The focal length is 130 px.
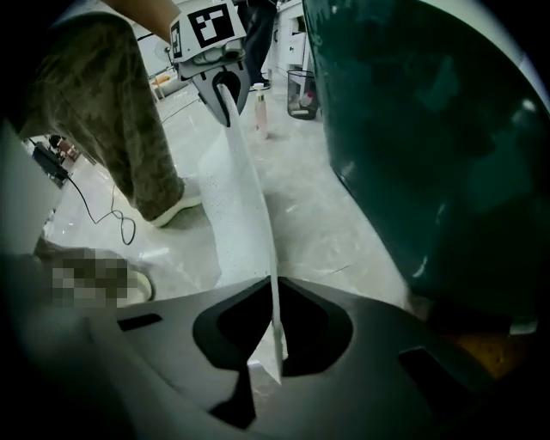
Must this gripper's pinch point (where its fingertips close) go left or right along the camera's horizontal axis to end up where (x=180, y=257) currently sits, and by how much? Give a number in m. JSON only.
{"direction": "left", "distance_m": 0.321}

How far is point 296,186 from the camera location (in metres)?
0.48

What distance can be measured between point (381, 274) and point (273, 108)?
3.526ft

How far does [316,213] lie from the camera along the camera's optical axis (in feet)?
1.44

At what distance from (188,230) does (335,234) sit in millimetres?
510

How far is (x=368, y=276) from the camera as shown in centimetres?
35.6

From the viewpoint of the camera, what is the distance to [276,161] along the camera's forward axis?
1.736 feet

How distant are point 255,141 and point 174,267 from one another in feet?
2.08

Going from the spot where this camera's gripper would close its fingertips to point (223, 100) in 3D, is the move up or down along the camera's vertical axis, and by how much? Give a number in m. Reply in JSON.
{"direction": "up", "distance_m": 0.265}

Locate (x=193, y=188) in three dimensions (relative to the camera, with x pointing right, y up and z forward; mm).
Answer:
(-324, 106, 454)

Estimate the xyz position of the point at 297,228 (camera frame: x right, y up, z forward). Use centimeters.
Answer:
(6.9, -4.1, 41.8)

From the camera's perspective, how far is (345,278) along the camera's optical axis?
1.169 feet

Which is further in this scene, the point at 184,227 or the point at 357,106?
the point at 184,227

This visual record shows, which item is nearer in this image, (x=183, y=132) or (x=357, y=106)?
(x=357, y=106)

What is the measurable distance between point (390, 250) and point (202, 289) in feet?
2.10

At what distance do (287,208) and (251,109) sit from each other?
77.7cm

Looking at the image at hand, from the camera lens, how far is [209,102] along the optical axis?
0.521 feet

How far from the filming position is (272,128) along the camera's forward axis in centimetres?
63.1

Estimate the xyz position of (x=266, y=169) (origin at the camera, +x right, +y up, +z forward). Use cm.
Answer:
(-4.0, 18.7, 51.0)

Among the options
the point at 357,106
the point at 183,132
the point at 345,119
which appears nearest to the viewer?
the point at 357,106

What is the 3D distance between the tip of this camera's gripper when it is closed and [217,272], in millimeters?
330

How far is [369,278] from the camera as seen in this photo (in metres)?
0.35

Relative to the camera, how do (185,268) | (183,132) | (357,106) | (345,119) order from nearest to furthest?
(357,106) → (345,119) → (185,268) → (183,132)

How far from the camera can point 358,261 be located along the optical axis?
1.232ft

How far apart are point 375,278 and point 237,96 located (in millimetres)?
614

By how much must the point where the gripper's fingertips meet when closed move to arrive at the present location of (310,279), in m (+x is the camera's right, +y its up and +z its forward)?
(0.108, -0.137, 0.249)

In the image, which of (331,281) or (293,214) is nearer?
(331,281)
